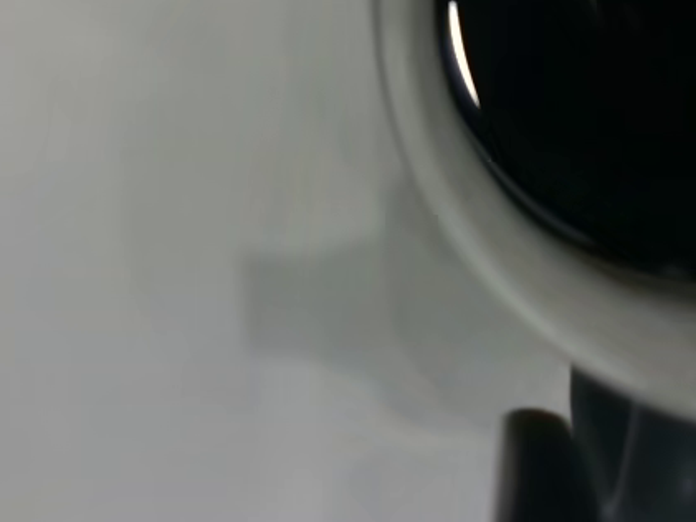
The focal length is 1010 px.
Pixel (290,279) is how far from pixel (20,511)? [m] No need to be exact. -> 0.10
What is the depth value of pixel (381,273)? [m] No need to be exact. -> 0.22
Can you tell how far pixel (250,476) is from the camera? [m] No need to be exact. -> 0.25
what is distance of pixel (290,279) to the camera
[m] No need to be exact. -> 0.23
Given 0.54 m, is pixel (20,511) nearer the camera than that? -> yes
What depth would a depth sensor at the camera report for pixel (123,197)? [m] No need to be exact. -> 0.22
How far away from the viewer does pixel (194,220) sit? [m] No need to be exact. -> 0.22
